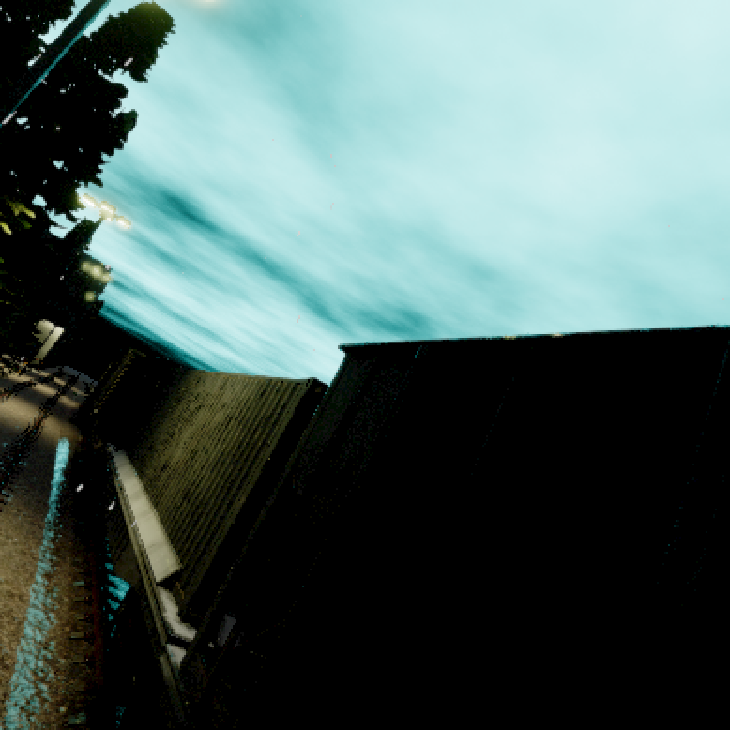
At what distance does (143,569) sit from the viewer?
7684mm

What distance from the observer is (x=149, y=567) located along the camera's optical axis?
7520 mm

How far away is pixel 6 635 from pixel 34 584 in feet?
7.14

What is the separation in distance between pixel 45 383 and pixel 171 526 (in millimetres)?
53404

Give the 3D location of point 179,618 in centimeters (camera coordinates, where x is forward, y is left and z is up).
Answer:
(631, 183, -239)

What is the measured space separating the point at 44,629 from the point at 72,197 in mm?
30796

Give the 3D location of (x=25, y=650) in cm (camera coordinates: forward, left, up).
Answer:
(796, 413, -335)

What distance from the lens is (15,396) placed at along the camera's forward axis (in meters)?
32.8

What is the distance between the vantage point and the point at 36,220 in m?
34.8

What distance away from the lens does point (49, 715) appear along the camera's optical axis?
6808 millimetres

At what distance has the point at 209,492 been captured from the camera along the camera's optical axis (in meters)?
8.00

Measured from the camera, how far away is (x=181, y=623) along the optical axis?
6.17m

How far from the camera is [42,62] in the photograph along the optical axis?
889cm

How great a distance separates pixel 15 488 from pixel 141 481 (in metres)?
4.62

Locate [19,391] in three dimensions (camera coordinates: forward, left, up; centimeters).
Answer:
(3661, 2041, -118)

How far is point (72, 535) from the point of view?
527 inches
